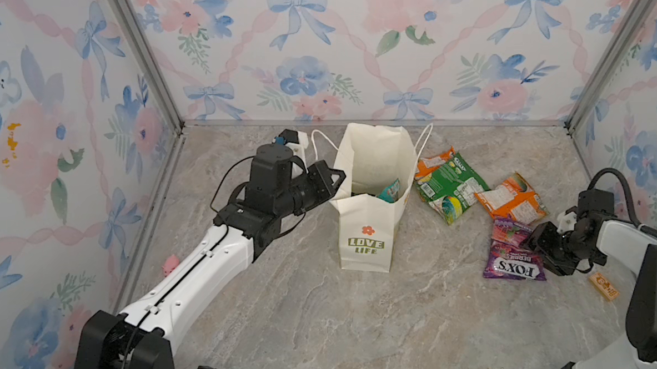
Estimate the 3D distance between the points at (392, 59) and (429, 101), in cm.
19.7
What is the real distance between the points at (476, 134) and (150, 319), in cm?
99.5
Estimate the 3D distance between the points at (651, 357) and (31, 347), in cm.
92.2
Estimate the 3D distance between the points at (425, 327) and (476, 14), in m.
0.734
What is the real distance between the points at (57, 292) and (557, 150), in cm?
123.1
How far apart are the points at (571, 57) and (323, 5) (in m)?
0.666
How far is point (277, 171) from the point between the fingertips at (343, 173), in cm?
21.3
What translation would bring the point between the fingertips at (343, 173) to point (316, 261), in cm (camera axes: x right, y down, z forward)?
-6.4, 20.4, 13.9
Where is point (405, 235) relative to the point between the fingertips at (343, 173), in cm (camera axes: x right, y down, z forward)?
14.5, 15.3, 18.6
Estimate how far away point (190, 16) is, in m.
1.007
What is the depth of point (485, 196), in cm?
102.6
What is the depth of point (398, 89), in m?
1.181
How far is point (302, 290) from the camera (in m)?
0.914
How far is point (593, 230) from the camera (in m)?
0.709
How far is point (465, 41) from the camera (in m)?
1.062
